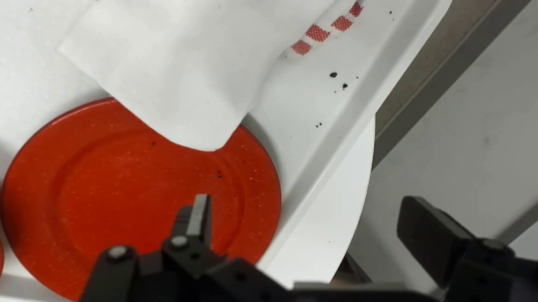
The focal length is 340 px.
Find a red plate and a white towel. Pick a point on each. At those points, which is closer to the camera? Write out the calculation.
Red plate: at (137, 197), depth ≈ 34.0 cm
White towel: at (193, 66), depth ≈ 26.3 cm
Depths: 26.3 < 34.0
Closer: white towel
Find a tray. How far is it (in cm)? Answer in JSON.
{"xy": [333, 112], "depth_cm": 34.5}
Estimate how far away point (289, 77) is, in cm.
31.4
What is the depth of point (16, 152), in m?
0.296
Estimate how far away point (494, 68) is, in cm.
118.4
